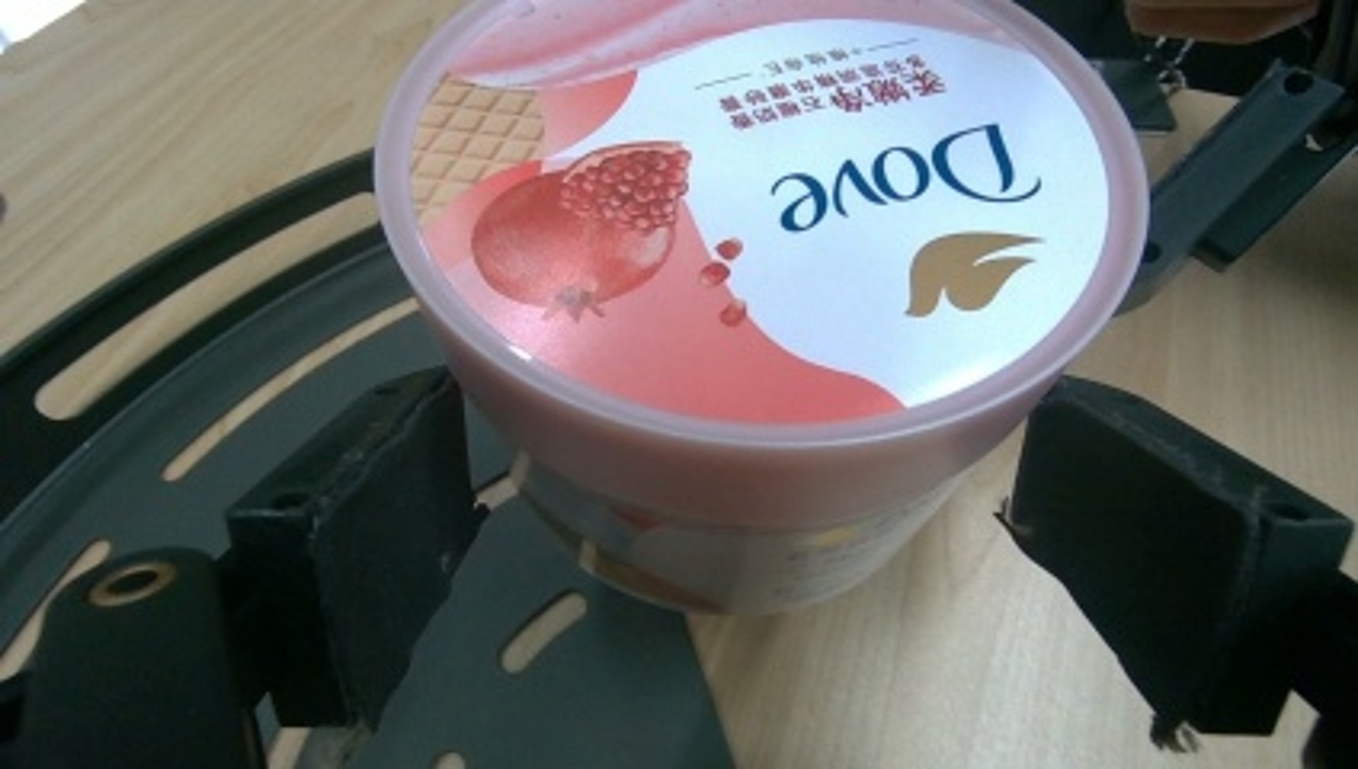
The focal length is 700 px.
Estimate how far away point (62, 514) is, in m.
0.197
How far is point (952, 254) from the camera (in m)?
0.071
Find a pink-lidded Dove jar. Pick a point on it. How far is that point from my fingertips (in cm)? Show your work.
Where the fingertips would meet: pixel (738, 431), depth ≈ 11.4 cm
Pink-lidded Dove jar: pixel (767, 216), depth ≈ 7.3 cm
Forward = object depth - fingertip depth = 7.3 - 11.4 = -4.1 cm
Right of the fingertips ≈ 0.0 cm
Down from the fingertips ≈ -2.5 cm
Distance = sqrt(forward^2 + right^2 + down^2) = sqrt((-4.1)^2 + 0.0^2 + (-2.5)^2) = 4.8 cm
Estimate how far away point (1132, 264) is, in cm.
7.0
